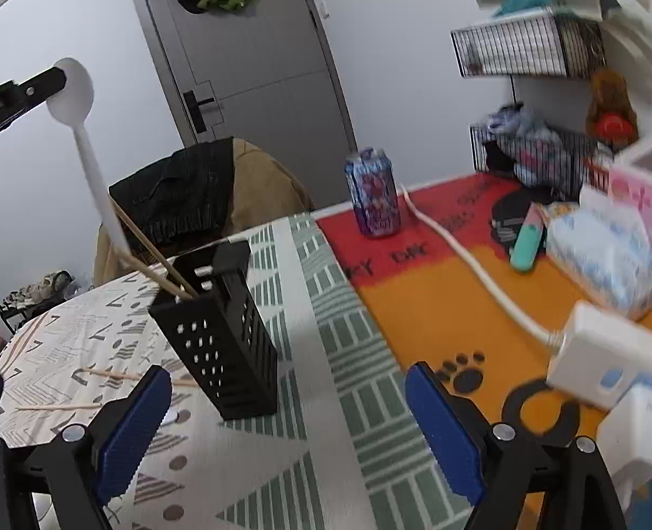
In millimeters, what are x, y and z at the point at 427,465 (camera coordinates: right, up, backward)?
(67, -123, -171)

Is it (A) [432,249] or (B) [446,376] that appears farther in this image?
(A) [432,249]

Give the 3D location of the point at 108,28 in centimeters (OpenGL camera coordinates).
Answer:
(-107.5, 126.7, -108.0)

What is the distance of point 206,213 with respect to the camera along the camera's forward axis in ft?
2.010

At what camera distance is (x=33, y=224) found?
1.381m

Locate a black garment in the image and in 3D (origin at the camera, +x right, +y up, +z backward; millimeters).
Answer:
(180,197), at (-294, 140, -613)

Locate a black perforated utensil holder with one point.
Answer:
(223,330)

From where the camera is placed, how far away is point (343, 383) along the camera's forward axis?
0.817 ft

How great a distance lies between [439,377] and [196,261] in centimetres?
21.3

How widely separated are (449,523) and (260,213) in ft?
1.929

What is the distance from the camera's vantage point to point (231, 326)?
19.5cm

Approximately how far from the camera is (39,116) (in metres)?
1.140

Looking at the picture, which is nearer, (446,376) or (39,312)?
(446,376)

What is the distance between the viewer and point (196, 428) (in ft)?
0.771

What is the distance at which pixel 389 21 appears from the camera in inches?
34.53

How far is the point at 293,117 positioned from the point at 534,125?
1414 mm

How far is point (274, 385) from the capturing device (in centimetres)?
25.6

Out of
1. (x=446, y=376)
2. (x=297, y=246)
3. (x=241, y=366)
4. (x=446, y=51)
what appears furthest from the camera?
(x=446, y=51)

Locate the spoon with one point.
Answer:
[90, 159]

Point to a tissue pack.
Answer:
(607, 256)

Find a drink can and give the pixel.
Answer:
(372, 197)

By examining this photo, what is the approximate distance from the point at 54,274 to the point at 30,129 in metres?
0.896
